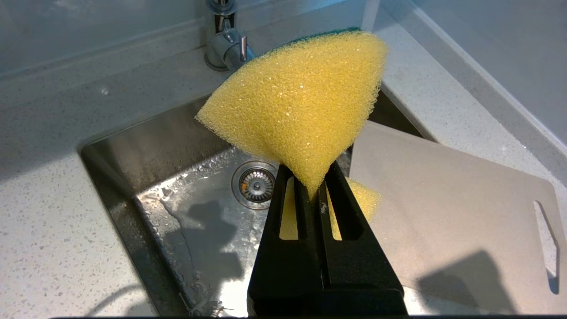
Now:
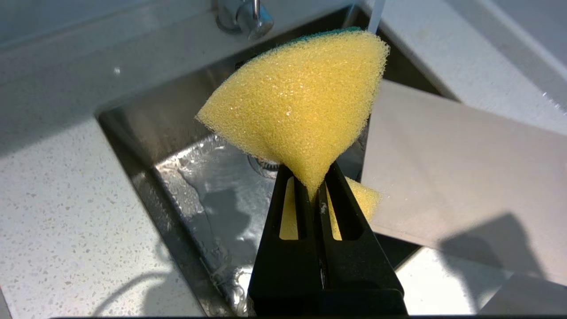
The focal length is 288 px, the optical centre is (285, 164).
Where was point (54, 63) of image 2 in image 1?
[37, 95]
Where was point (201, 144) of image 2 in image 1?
[185, 174]
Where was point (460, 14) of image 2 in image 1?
[435, 58]
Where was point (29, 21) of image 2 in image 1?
[15, 56]
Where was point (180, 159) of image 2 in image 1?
[163, 189]
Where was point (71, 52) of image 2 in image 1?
[56, 85]
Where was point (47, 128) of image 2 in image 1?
[26, 162]
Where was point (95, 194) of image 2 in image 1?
[73, 232]
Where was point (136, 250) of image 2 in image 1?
[112, 292]
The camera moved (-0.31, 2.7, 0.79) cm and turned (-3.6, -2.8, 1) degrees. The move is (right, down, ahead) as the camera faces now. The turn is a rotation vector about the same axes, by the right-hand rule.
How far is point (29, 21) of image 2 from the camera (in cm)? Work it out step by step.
Match in image 1: (15, 56)
Lens distortion: small
Without the rotation = (15, 56) rotated by (3.6, 2.8, -1) degrees = (32, 45)
Disparity in y = 45 - 21 = 24 px
Pixels from centre = 45 - 164 = -119 px
Depth = (focal length * move down - pixels from centre * move ahead) / disparity = (288 * 2.7 - (-119) * 0.79) / 24 = (777.6 - (-94.01)) / 24 = 871.61 / 24 = 36.3 cm
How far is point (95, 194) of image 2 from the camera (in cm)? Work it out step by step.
Match in image 1: (73, 232)
Lens distortion: small
Without the rotation = (73, 232) rotated by (3.6, 2.8, -1) degrees = (97, 215)
Disparity in y = 215 - 194 = 21 px
Pixels from centre = 215 - 164 = 51 px
Depth = (focal length * move down - pixels from centre * move ahead) / disparity = (288 * 2.7 - 51 * 0.79) / 21 = (777.6 - 40.29) / 21 = 737.31 / 21 = 35.1 cm
